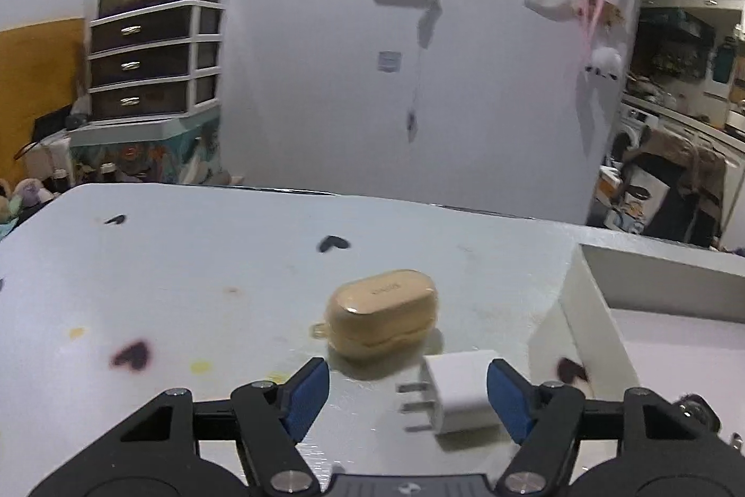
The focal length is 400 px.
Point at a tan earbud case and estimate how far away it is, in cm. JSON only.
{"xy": [381, 314], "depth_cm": 21.6}
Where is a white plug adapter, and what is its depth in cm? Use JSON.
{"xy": [462, 394], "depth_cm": 18.0}
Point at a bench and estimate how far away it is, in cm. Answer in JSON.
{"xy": [197, 290], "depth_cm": 26.0}
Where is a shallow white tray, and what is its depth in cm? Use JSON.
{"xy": [595, 312], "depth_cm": 23.2}
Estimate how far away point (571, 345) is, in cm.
25.9
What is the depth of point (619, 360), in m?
0.19
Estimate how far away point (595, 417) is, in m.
0.09
